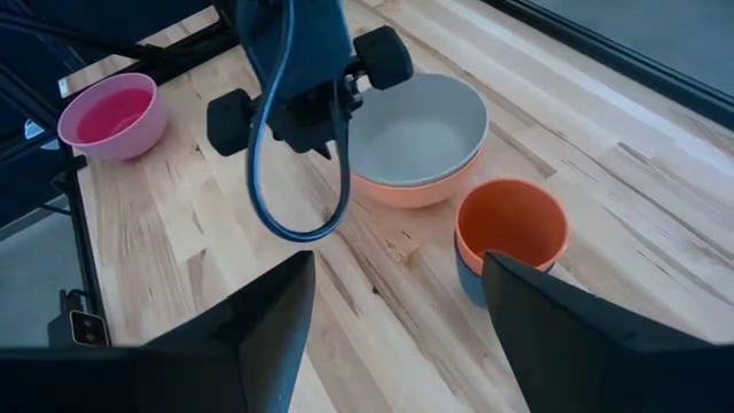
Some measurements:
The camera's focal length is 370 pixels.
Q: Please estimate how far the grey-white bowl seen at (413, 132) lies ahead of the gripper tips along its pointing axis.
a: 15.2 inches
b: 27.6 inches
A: a: 15.2 inches
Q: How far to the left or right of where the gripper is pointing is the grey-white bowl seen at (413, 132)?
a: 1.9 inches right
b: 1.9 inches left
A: a: 1.9 inches right
